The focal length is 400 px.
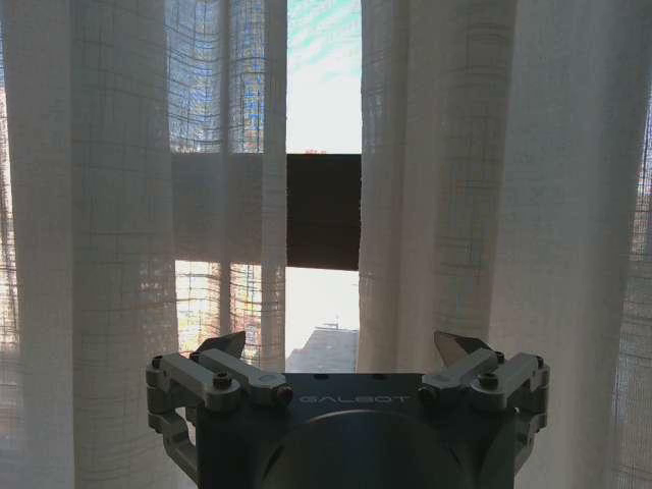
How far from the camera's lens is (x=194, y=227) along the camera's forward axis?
393 mm

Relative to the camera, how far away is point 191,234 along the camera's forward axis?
0.394 m

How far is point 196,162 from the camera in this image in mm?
390

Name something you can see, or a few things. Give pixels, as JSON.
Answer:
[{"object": "dark horizontal window frame bar", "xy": [324, 211]}]
